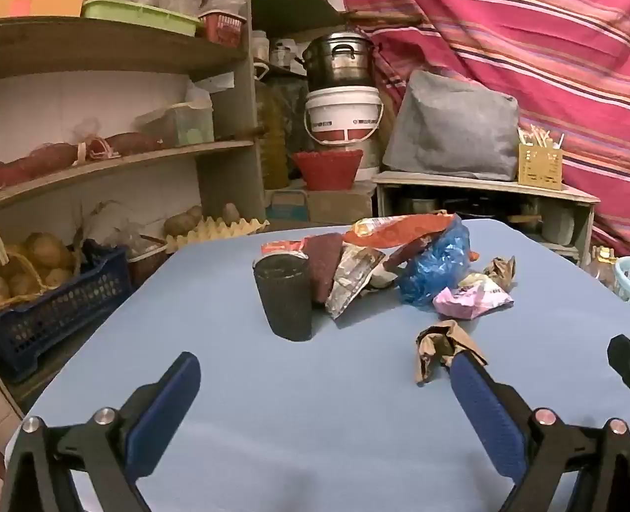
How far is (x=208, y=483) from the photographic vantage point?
148mm

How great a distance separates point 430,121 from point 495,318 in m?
0.823

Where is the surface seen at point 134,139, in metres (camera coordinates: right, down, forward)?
(-0.413, -0.268, 0.570)

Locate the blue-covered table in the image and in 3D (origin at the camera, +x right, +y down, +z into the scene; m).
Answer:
(313, 433), at (-0.002, 0.124, 0.188)

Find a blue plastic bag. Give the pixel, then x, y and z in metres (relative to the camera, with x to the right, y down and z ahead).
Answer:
[434, 265], at (0.126, 0.009, 0.304)

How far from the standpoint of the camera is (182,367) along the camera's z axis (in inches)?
3.58

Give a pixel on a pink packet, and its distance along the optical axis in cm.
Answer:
(472, 302), 26.9 cm

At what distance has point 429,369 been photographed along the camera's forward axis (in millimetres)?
218

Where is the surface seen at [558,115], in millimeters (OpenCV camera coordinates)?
(975, -579, 836)

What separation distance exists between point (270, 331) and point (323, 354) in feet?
0.232

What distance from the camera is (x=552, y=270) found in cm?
36.2

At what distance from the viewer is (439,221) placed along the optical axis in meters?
0.320

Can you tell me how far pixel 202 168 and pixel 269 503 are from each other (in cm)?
103.6

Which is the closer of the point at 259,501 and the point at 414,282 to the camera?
the point at 259,501

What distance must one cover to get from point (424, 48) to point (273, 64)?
63.8cm

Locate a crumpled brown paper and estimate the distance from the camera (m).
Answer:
[442, 344], 0.221 m

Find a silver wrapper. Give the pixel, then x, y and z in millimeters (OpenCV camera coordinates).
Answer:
(353, 280), at (41, 26, 324)

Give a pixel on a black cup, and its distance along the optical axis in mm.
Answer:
(284,299), 289 mm

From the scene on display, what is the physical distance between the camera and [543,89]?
83.0cm

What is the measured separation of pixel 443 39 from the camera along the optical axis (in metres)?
0.960

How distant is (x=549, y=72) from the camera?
2.602 feet

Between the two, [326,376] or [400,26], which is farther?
[400,26]

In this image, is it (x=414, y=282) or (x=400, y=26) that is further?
(x=400, y=26)
